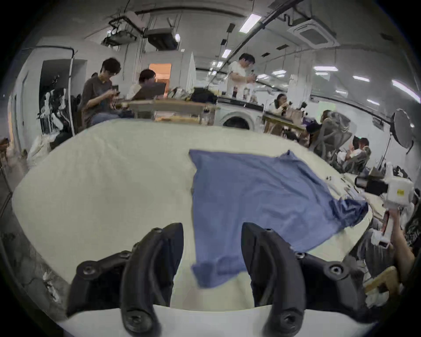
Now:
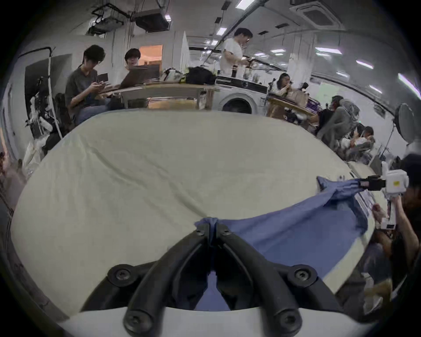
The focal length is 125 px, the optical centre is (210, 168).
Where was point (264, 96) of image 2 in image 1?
[260, 115]
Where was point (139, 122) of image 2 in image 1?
[148, 130]
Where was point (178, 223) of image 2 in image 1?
[175, 194]
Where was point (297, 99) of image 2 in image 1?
[292, 117]
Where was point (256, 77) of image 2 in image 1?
[253, 98]
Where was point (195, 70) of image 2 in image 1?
[199, 91]
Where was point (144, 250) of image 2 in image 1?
[145, 209]
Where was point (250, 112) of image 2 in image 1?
[248, 128]
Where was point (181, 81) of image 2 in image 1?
[187, 99]
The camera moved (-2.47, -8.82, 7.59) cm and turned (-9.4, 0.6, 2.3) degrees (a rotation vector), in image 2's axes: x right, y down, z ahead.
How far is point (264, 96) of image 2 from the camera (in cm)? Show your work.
In image 1: (260, 115)
Lens distortion: too large to triangulate
Estimated depth ≈ 115.8 cm
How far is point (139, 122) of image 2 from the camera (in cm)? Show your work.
In image 1: (148, 130)
Lens distortion: too large to triangulate
Estimated depth ≈ 58.0 cm
